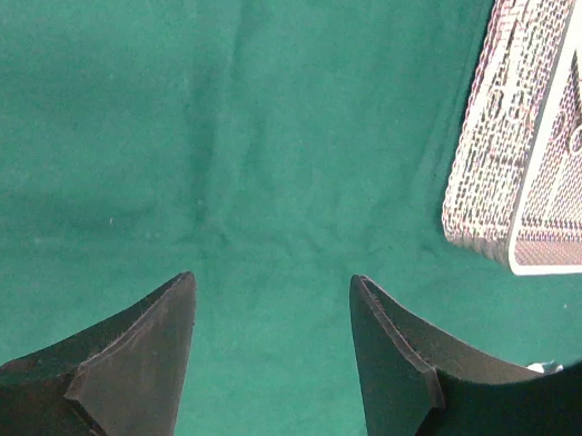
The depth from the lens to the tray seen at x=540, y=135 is 0.271 meters.
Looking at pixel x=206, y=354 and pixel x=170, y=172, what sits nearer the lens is pixel x=170, y=172.
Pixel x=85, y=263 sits 0.214 meters from the camera.
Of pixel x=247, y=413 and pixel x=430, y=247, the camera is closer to pixel x=247, y=413.
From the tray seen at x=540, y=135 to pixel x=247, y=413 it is 0.265 meters.
